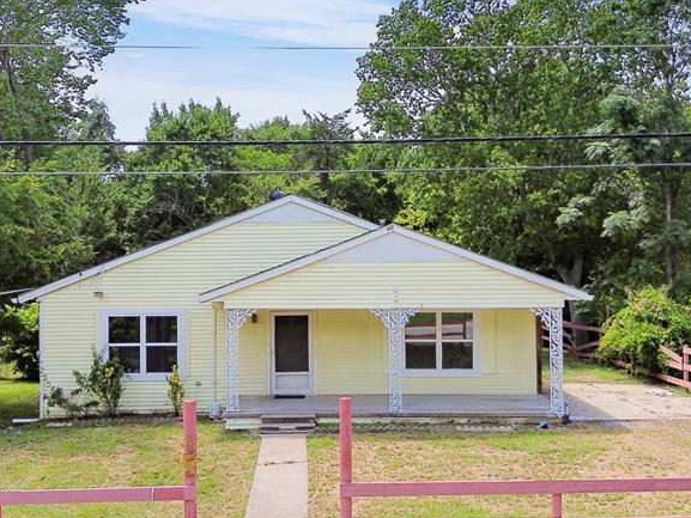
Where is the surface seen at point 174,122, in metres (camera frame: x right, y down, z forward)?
(-8.66, -6.90, 40.67)

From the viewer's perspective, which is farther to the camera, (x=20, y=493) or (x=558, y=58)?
(x=558, y=58)

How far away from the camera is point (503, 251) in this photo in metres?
31.9

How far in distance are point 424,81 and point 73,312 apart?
20.2m

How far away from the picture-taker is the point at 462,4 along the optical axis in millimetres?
32729

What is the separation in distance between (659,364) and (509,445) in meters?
8.80

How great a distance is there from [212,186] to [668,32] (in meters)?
20.6

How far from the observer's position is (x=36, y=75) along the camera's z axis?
2720cm

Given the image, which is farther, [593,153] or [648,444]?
[593,153]

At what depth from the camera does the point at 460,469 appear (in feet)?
39.4

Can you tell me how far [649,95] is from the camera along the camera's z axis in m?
27.8

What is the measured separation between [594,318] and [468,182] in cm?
681

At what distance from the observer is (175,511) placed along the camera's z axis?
10047mm

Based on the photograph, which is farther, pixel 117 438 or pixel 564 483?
pixel 117 438

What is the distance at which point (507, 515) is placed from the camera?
9.60 m

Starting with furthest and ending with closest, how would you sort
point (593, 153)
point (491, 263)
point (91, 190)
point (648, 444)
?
point (91, 190), point (593, 153), point (491, 263), point (648, 444)

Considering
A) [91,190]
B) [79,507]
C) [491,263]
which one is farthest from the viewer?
[91,190]

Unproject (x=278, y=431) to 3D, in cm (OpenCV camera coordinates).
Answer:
(-125, 321, 1505)

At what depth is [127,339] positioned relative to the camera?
17430mm

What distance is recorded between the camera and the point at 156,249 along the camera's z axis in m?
17.3

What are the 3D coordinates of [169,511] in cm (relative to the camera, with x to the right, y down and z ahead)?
(-219, 314, 1004)

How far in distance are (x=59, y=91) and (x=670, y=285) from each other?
22222 millimetres

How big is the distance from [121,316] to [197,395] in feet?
7.69
